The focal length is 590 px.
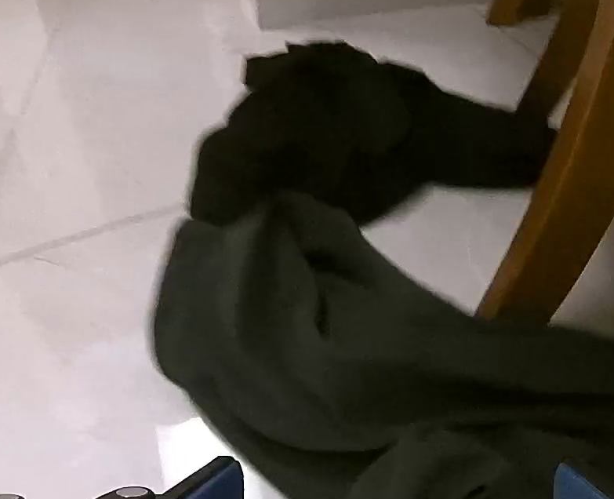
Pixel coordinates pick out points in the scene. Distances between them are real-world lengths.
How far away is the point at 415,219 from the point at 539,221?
22.6 centimetres

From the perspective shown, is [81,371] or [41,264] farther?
[41,264]

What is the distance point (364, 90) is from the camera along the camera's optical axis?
56.0 centimetres

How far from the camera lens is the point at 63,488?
43.5 cm

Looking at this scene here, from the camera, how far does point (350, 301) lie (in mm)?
372

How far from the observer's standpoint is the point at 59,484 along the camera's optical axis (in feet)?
1.435

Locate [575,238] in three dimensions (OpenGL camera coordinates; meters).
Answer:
(0.151, 0.009, -0.309)

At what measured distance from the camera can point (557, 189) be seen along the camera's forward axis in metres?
0.292

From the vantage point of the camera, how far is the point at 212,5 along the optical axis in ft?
3.940

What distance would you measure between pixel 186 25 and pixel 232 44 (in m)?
0.186

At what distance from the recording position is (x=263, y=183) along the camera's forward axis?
0.502 meters

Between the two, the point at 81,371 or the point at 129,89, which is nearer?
the point at 81,371

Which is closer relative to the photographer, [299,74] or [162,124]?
[299,74]

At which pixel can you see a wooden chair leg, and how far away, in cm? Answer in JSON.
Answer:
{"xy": [582, 151], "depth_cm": 27.0}

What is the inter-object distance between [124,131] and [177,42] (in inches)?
12.42

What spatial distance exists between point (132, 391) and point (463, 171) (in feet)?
1.241

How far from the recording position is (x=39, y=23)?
54.63 inches

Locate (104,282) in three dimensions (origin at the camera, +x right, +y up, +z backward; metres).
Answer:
(-0.221, -0.031, -0.612)
